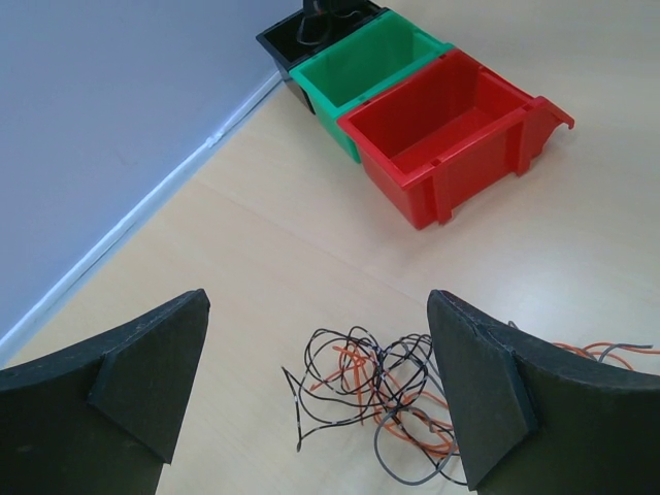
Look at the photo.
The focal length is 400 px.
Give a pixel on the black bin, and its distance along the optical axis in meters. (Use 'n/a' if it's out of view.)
(301, 39), 0.533 meters
